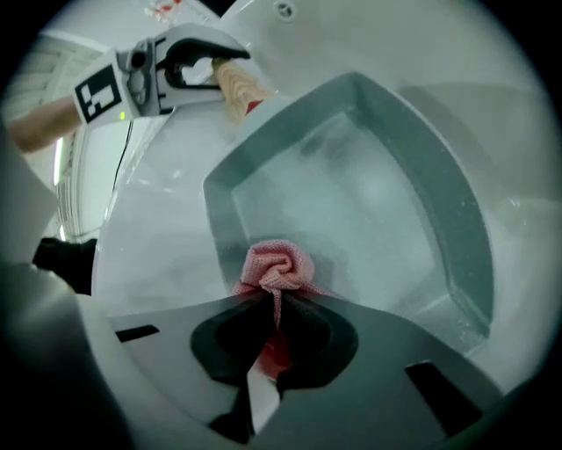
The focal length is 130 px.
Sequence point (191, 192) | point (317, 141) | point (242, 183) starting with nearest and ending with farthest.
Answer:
point (317, 141) → point (242, 183) → point (191, 192)

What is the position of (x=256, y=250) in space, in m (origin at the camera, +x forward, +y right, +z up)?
(0.115, -0.020, -0.024)

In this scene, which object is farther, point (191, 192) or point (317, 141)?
point (191, 192)

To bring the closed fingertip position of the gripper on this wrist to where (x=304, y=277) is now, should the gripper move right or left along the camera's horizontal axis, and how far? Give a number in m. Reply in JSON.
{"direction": "right", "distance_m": 0.028}

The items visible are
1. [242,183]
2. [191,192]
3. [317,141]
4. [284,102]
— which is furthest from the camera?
[191,192]

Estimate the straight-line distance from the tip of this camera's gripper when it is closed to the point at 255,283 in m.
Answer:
0.014

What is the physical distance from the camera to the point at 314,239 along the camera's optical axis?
0.335 ft

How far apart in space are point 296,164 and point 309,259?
0.081 m

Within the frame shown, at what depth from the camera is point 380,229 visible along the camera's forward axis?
8.0 cm

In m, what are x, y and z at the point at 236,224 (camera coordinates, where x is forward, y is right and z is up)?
(0.132, -0.044, -0.002)

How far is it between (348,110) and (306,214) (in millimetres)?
97

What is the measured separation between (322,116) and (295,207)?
0.268 ft

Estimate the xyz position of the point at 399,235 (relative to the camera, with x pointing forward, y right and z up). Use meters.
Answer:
(0.073, 0.084, -0.009)

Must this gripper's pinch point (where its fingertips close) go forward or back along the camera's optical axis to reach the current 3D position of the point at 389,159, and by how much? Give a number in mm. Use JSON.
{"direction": "back", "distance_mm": 30}

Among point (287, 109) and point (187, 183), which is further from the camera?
point (187, 183)

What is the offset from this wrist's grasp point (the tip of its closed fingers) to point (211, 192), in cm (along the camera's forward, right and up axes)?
(1.5, -6.1, 8.2)

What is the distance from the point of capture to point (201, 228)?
0.625 ft

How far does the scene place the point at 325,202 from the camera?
9.9 cm

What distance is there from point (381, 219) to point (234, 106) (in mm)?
154

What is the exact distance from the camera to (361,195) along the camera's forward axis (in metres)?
0.087

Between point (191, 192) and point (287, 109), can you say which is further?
point (191, 192)

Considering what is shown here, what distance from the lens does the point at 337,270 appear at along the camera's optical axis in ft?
0.306

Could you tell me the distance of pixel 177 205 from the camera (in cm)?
21.0

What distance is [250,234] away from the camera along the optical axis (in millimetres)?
132

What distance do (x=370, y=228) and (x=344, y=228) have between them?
1.8cm

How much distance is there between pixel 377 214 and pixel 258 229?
0.102 meters

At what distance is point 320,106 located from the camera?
82 mm
